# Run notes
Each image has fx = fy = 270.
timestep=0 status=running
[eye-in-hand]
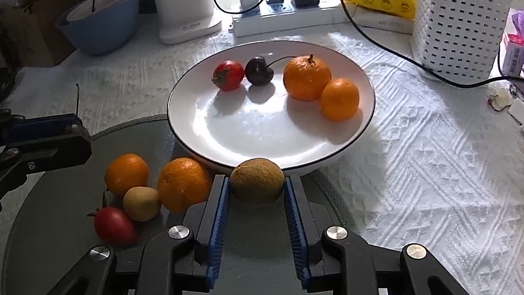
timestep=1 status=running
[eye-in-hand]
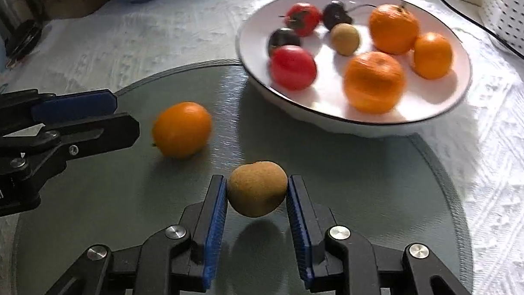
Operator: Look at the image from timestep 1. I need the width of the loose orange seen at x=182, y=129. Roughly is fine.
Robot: Close to 39 mm.
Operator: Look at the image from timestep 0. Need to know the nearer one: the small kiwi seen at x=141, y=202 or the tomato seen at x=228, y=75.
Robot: The small kiwi is nearer the lens.
